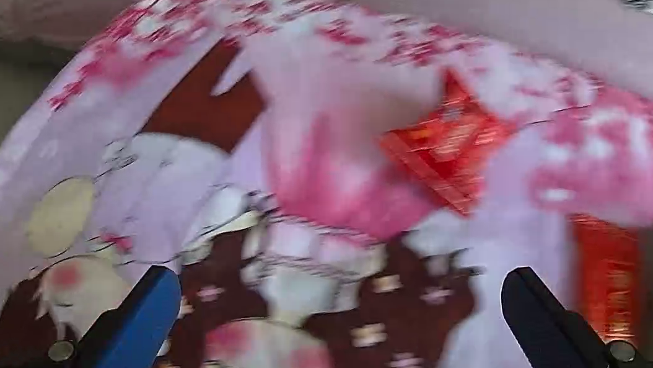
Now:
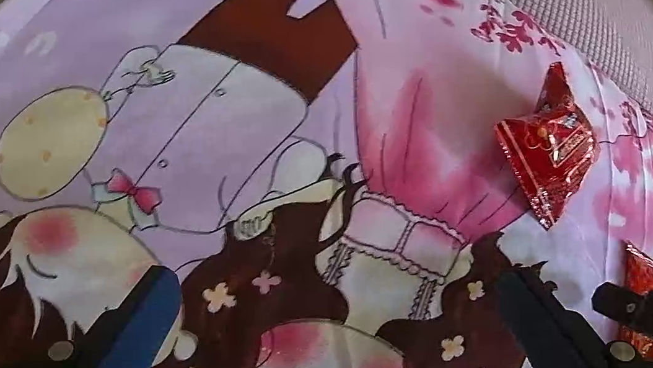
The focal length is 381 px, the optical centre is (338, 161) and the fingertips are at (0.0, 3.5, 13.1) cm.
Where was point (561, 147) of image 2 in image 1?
[447, 143]
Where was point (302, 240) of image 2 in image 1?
[232, 259]
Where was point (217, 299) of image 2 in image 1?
[181, 308]
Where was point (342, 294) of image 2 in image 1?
[267, 297]
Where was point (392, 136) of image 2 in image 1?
[297, 169]
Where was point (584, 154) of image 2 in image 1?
[475, 143]
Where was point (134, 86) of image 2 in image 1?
[111, 169]
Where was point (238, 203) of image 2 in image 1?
[186, 238]
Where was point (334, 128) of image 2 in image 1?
[254, 171]
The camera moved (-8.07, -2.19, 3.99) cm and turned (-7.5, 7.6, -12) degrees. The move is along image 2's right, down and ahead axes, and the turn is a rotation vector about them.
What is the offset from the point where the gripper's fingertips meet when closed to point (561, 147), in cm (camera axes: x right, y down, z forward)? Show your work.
Match in image 1: (447, 143)
Lens distortion: too large to triangulate
Depth by eye ≈ 18.0 cm
Right of the camera ≈ 12.0 cm
Down from the camera ≈ -0.7 cm
From the fingertips = (right, down, depth) - fingertips = (12.0, -0.7, 18.0) - (0.0, 3.5, 13.1) = (12.0, -4.2, 4.9) cm
Between the fingers? no
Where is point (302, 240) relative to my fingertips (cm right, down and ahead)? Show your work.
Match in image 1: (232, 259)
Lens distortion: small
With the camera's turn undone = (232, 259) rotated by (7.5, -7.6, 12) degrees = (165, 181)
Shift in x = 165 - 302 = -137 px
Pixels from centre = 165 - 338 = -173 px
Depth = (focal length × move right - pixels from centre × move ahead) / shift = (381 × (-8.07) - (-173) × 3.99) / (-137) = (-3074.67 - (-690.27)) / (-137) = -2384.4 / (-137) = 17.4 cm
Right of the camera = (x - centre x) × depth / focal length = (302 - 338) × 17.4 / 381 = -1.6 cm
Down from the camera = (y - centre y) × depth / focal length = (240 - 161) × 17.4 / 381 = 3.6 cm
From the fingertips = (right, down, depth) - fingertips = (-1.6, 3.6, 17.4) - (0.0, 3.5, 13.1) = (-1.6, 0.1, 4.3) cm
Between the fingers? no
